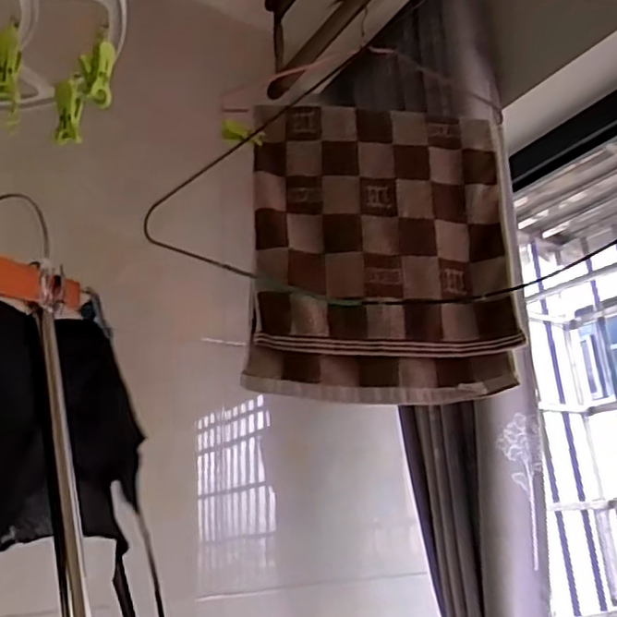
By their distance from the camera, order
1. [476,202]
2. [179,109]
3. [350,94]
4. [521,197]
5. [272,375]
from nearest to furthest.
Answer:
[272,375], [476,202], [179,109], [350,94], [521,197]

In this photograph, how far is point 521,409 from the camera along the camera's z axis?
38.74 inches

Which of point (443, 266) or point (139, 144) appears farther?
point (139, 144)

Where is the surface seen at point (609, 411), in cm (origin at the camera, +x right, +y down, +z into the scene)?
(81.1, 27.8, 173.5)

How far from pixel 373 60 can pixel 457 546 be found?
2.936ft

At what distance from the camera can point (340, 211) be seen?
805 mm

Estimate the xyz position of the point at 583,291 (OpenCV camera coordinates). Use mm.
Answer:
(775, -48, 1814)

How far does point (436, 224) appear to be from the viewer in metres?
0.809

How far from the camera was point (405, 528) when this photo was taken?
119.6 centimetres

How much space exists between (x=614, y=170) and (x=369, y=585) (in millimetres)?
1234

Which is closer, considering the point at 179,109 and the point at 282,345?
the point at 282,345

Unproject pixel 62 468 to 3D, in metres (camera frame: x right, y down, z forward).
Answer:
(-0.176, 0.115, 0.461)

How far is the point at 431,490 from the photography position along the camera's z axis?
1.006 metres

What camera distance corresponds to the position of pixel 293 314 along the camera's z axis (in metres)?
0.759

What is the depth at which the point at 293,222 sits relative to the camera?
0.798 meters

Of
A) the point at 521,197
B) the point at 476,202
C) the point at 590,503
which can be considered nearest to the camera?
the point at 476,202

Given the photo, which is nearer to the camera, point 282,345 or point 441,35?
point 282,345

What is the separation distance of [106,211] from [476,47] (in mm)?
681

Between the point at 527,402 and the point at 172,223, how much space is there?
0.644m

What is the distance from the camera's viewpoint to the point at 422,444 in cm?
103.3

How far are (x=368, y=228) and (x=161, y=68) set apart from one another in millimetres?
497

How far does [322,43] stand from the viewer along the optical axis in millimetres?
986

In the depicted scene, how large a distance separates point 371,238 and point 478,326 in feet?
0.546
